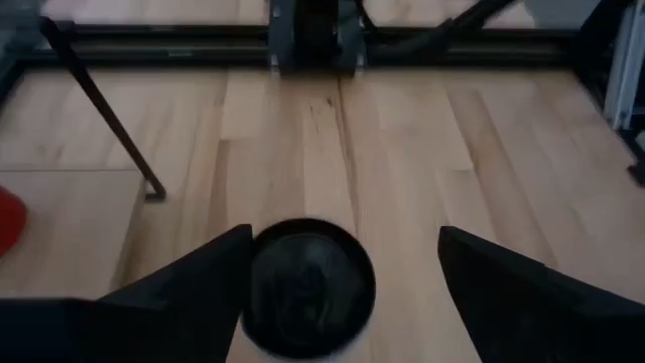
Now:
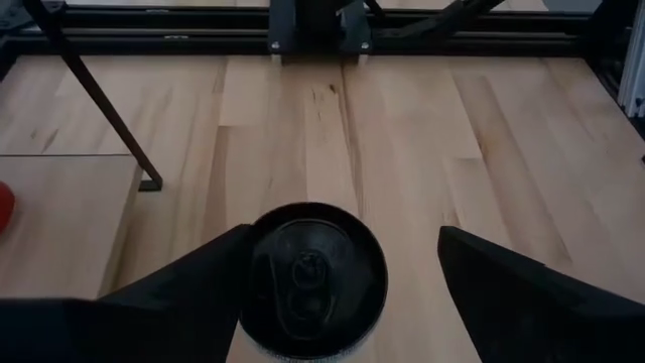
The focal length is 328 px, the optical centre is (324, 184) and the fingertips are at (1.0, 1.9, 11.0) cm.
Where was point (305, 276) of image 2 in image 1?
[301, 285]
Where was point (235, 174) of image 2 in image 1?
[236, 186]
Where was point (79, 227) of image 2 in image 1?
[87, 238]
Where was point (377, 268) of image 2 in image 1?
[367, 279]
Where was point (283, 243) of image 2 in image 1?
[281, 255]
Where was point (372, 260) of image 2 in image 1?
[362, 272]
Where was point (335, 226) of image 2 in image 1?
[329, 240]
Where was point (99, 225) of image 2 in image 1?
[107, 236]
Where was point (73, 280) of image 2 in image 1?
[82, 287]
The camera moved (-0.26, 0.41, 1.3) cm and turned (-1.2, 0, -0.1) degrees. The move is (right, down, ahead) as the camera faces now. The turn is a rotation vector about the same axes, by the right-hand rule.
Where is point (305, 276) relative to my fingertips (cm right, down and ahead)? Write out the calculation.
Same point in image 1: (301, 285)
Lens distortion: small
With the camera's turn undone = (301, 285) rotated by (1.2, 0, 0.1) degrees = (301, 277)
Parallax in x = 301 - 305 = -4 px, too small to triangulate
Estimated depth: about 11.1 cm
Right of the camera = (x - centre x) * depth / focal length = (305 - 324) * 11.1 / 328 = -0.6 cm
Down from the camera = (y - centre y) * depth / focal length = (276 - 184) * 11.1 / 328 = 3.1 cm
From the fingertips = (right, down, depth) - fingertips = (-0.6, 3.1, 11.1) - (1.0, 1.9, 11.0) = (-1.6, 1.2, 0.1) cm
Between the fingers? maybe
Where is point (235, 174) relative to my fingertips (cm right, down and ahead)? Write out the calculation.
Same point in image 1: (236, 186)
Lens distortion: small
With the camera's turn undone = (236, 186) rotated by (1.2, 0, 0.1) degrees = (236, 179)
Parallax in y = 179 - 174 = 5 px, too small to triangulate
Estimated depth: about 31.7 cm
Right of the camera = (x - centre x) * depth / focal length = (235 - 324) * 31.7 / 328 = -8.6 cm
Down from the camera = (y - centre y) * depth / focal length = (174 - 184) * 31.7 / 328 = -1.0 cm
From the fingertips = (right, down, depth) - fingertips = (-8.6, -1.0, 31.7) - (1.0, 1.9, 11.0) = (-9.6, -2.9, 20.7) cm
Between the fingers? no
